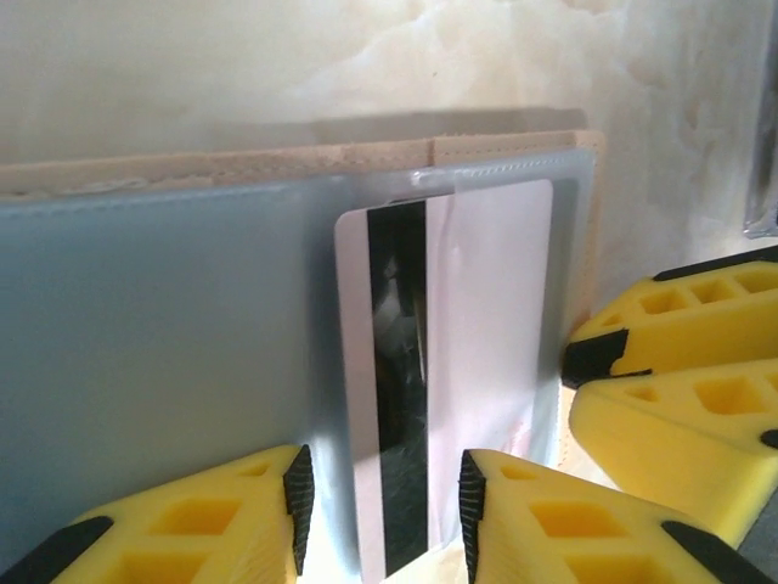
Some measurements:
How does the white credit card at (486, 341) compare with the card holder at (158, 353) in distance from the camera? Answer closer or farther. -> farther
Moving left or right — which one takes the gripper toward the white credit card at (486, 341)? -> right
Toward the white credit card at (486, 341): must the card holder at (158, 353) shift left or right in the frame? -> right
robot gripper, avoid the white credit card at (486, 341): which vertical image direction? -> down
